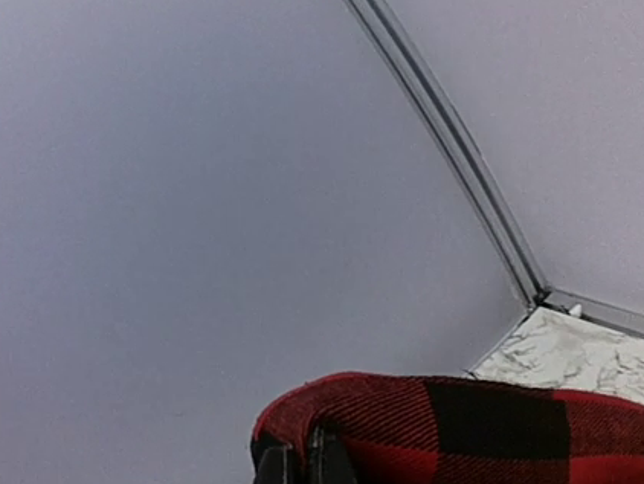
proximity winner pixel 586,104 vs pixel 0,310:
Pixel 586,104
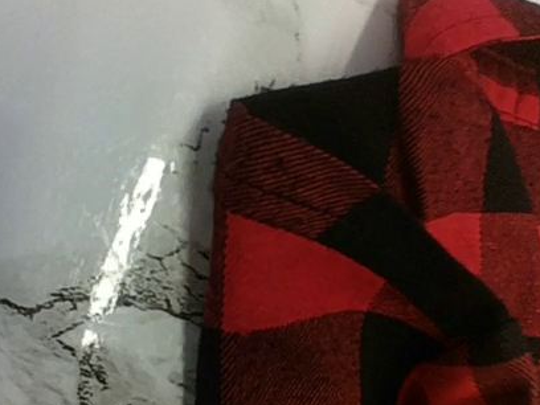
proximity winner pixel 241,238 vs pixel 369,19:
Pixel 241,238
